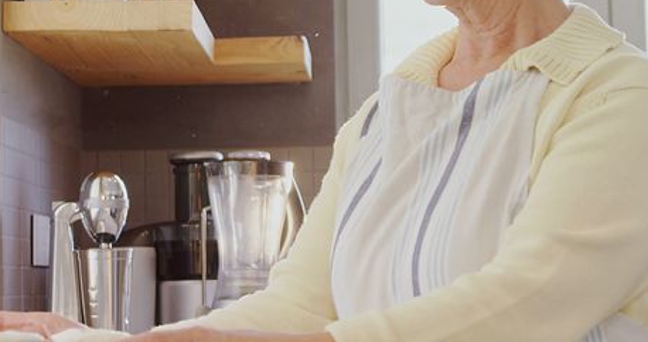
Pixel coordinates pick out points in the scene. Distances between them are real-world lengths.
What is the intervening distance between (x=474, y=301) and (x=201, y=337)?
0.24m

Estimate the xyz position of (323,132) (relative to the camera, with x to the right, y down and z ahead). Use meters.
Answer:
(0.00, -0.08, 3.26)

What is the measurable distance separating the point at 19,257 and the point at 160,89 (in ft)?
2.48

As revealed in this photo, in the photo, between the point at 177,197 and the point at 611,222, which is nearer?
the point at 611,222

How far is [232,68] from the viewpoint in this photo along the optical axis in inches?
120

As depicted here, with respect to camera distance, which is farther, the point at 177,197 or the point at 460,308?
the point at 177,197

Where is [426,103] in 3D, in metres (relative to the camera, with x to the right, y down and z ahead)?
(0.10, -0.06, 1.51)

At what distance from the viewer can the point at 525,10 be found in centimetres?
153

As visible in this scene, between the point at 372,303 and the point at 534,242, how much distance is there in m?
0.24

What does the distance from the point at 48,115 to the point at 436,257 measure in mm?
1637

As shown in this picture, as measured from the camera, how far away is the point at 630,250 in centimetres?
128

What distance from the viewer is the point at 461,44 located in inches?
62.9

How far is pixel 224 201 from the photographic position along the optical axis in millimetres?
2649

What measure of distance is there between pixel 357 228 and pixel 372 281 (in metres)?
0.06

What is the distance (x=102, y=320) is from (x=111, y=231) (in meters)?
0.15

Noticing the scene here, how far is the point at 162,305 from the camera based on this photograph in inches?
113

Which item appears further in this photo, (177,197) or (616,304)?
(177,197)

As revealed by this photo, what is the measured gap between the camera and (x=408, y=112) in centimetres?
152

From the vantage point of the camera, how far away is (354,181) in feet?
5.07

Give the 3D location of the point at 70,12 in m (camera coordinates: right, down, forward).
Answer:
(-0.40, -0.25, 2.49)

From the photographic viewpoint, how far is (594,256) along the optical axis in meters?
1.26
